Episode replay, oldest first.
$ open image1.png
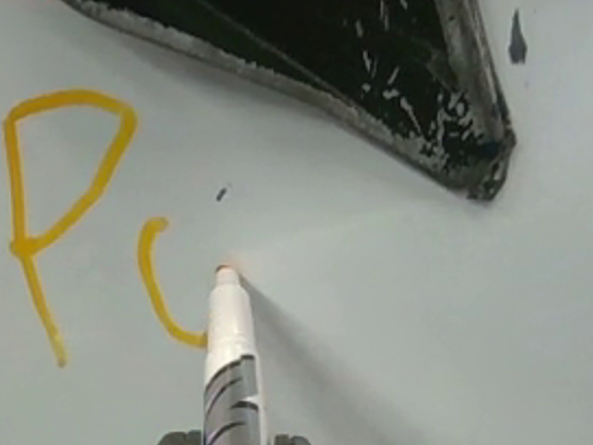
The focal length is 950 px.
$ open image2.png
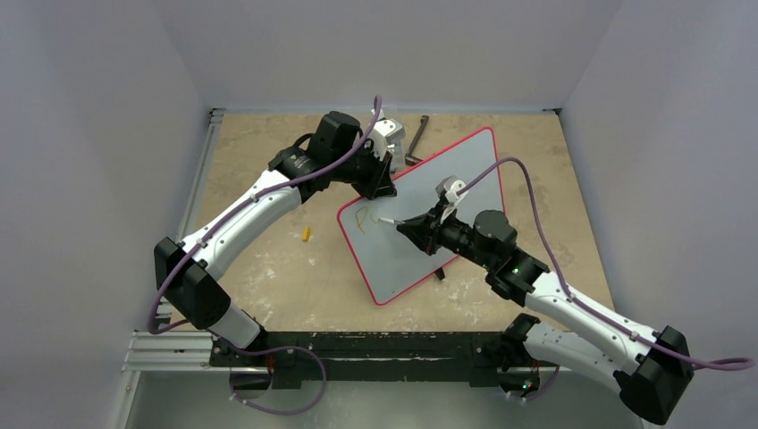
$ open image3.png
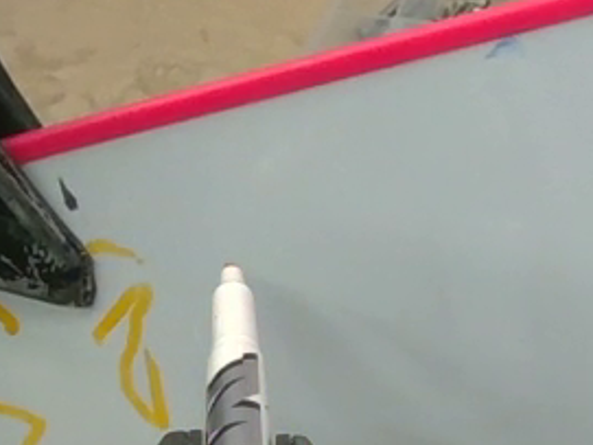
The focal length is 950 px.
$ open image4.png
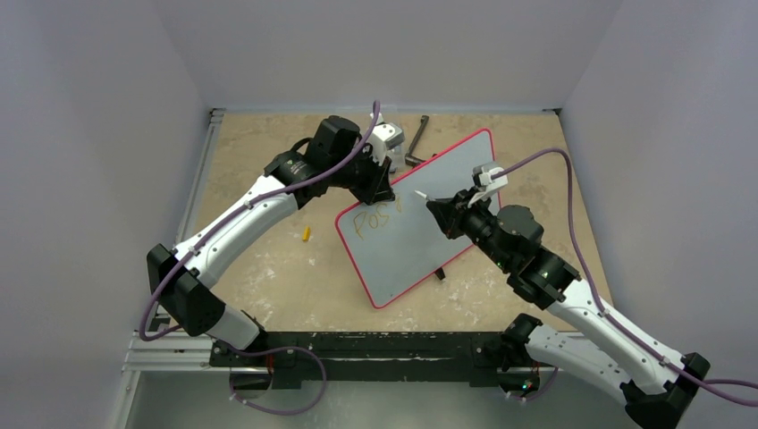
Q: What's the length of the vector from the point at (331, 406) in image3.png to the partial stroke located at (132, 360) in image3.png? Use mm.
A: ~46 millimeters
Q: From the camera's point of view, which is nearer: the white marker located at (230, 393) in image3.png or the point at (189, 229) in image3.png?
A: The white marker located at (230, 393) in image3.png
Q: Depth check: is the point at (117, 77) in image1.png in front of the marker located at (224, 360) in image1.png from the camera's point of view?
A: No
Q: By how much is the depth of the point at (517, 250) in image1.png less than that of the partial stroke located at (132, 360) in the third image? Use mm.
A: 47 millimeters
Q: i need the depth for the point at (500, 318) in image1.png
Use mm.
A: ~168 millimeters
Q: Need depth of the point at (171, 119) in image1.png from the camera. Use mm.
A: ~176 millimeters
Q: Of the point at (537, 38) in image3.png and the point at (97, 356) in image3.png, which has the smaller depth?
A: The point at (537, 38) in image3.png
